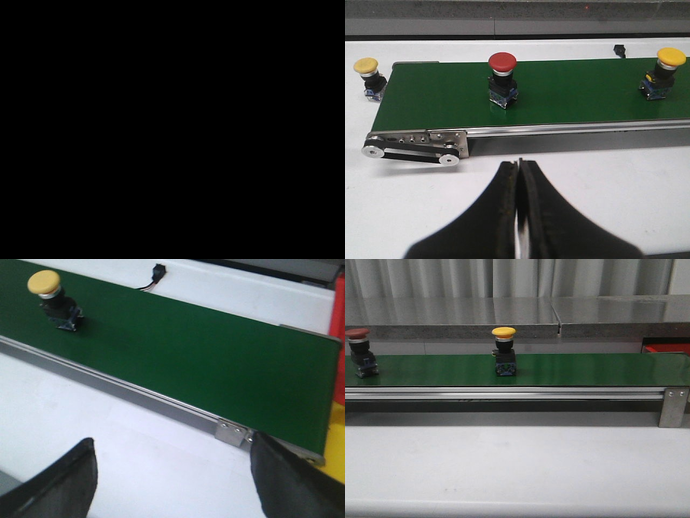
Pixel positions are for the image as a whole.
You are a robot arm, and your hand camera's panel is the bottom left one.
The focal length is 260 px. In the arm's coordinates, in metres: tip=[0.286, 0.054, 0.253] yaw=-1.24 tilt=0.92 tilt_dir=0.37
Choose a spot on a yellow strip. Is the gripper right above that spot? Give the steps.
Yellow strip: at (337, 447)
Where the gripper would land: (188, 507)
Gap right in the image ≈ 0.189 m
Gap up in the image ≈ 0.074 m
Image right, in the arm's axes = (cos(yaw), sin(yaw)) = (cos(-1.24), sin(-1.24)) = (0.325, -0.946)
Image up, in the arm's axes = (-sin(yaw), cos(yaw)) = (0.946, 0.325)
Move = gap right · image right + gap up · image up = 0.189 · (0.325, -0.946) + 0.074 · (0.946, 0.325) = (0.131, -0.155) m
New position = tip + move = (0.286, 0.054) + (0.131, -0.155) = (0.417, -0.101) m
Distance to move = √(0.131² + (-0.155)²) = 0.203 m
Lined up (within 0.02 m)? 0.203 ≥ 0.02, so no
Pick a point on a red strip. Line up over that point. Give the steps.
Red strip: at (339, 307)
Where the gripper would land: (188, 507)
Gap right in the image ≈ 0.241 m
Gap up in the image ≈ 0.273 m
Image right, in the arm's axes = (cos(yaw), sin(yaw)) = (cos(-1.24), sin(-1.24)) = (0.325, -0.946)
Image up, in the arm's axes = (-sin(yaw), cos(yaw)) = (0.946, 0.325)
Move = gap right · image right + gap up · image up = 0.241 · (0.325, -0.946) + 0.273 · (0.946, 0.325) = (0.337, -0.139) m
New position = tip + move = (0.286, 0.054) + (0.337, -0.139) = (0.623, -0.085) m
Distance to move = √(0.337² + (-0.139)²) = 0.365 m
Lined up to begin with (within 0.02 m)? 0.365 ≥ 0.02, so no
